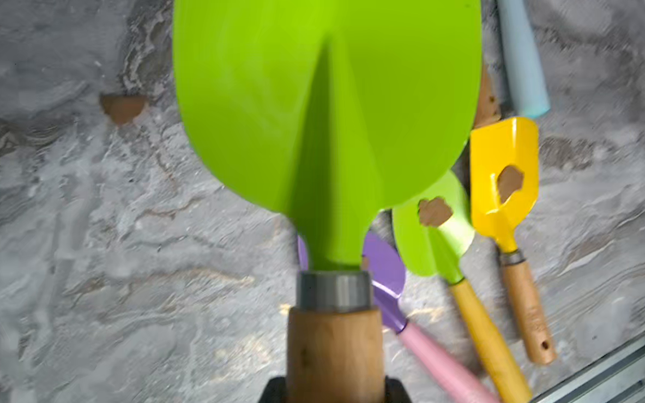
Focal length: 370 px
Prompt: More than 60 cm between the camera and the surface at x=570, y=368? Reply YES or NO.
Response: NO

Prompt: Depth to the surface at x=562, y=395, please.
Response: about 33.8 cm

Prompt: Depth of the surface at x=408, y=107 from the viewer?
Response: about 8.9 cm

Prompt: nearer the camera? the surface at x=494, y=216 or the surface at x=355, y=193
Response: the surface at x=355, y=193

